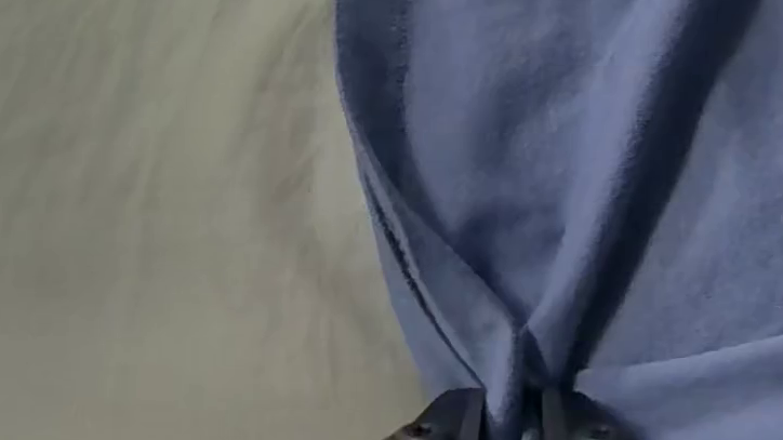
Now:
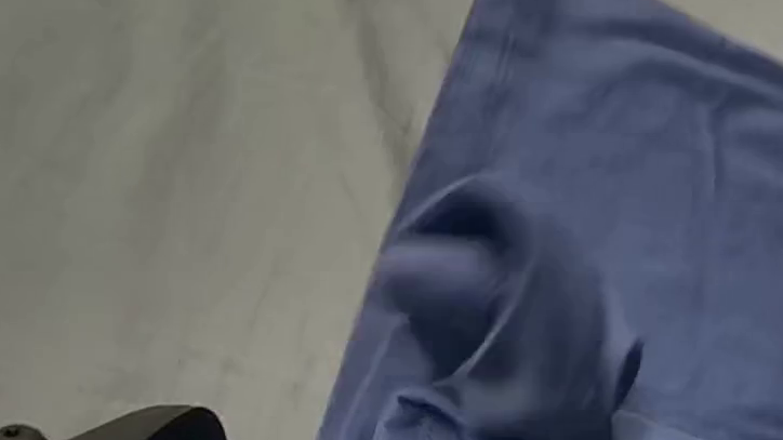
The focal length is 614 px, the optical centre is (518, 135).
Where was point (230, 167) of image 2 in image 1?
out of view
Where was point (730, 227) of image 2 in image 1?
out of view
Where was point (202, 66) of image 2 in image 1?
out of view
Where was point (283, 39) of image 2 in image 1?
out of view
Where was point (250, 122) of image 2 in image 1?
out of view
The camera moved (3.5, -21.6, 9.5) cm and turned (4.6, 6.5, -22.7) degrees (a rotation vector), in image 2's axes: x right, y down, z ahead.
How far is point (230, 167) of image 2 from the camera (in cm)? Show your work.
Same point in image 1: out of view, so can't triangulate
Depth by eye ≈ 16.0 cm
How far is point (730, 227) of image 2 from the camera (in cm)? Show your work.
Same point in image 1: out of view, so can't triangulate
Depth by eye ≈ 19.5 cm
